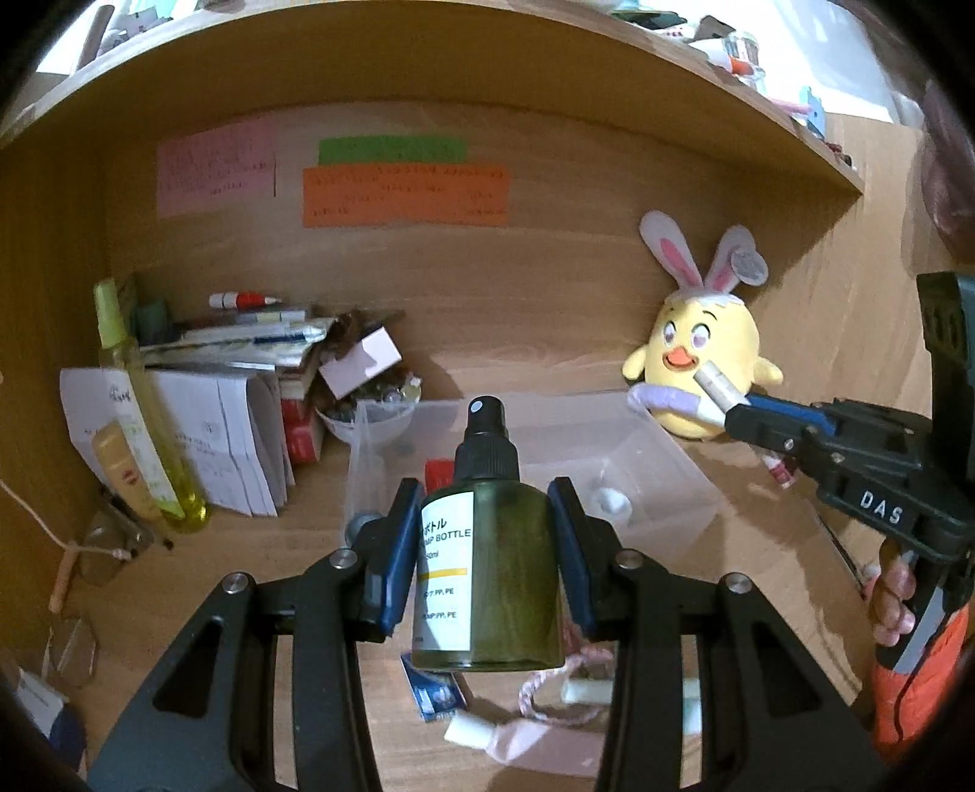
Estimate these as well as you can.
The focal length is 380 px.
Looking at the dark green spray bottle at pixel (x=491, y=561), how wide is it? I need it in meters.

About 0.036 m

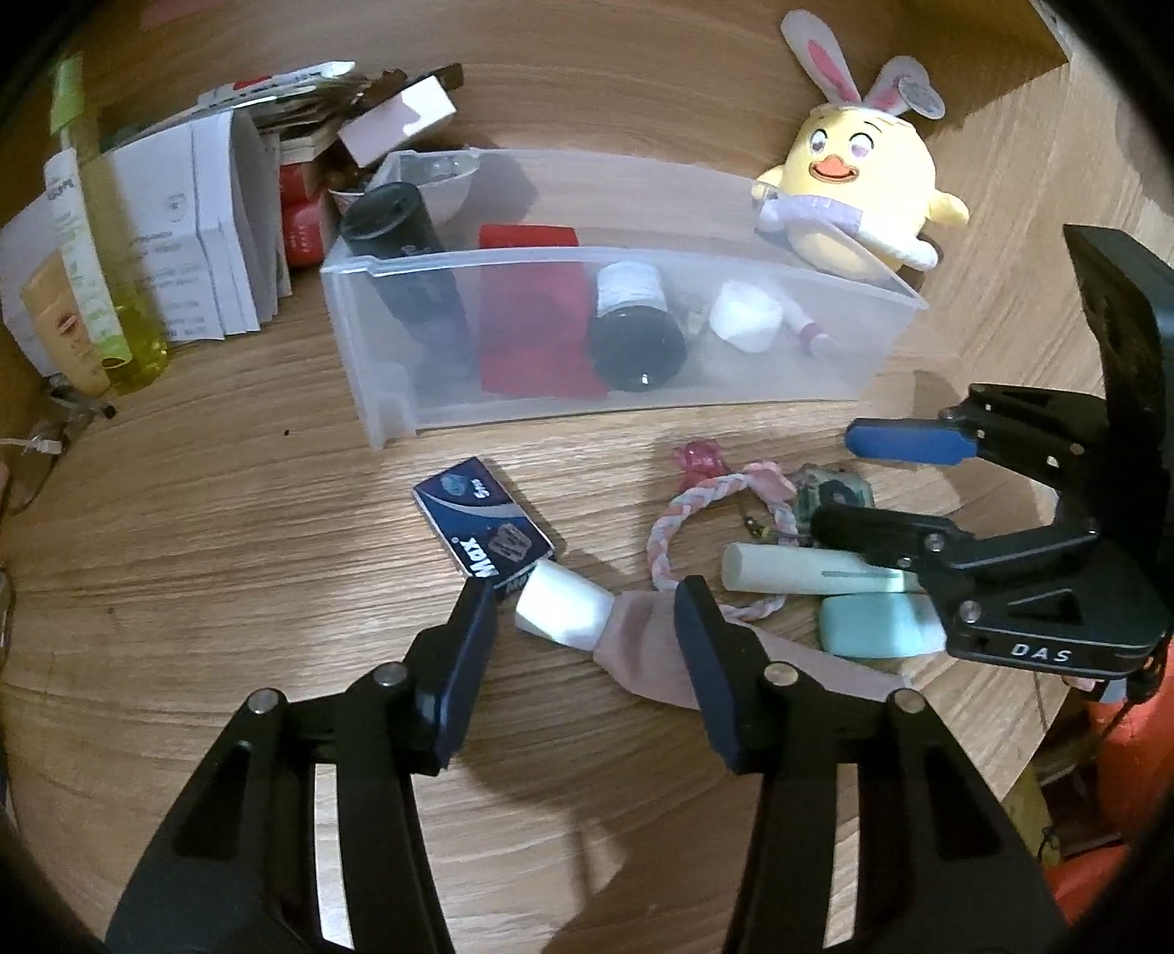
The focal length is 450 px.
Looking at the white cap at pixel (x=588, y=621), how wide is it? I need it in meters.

About 0.024 m

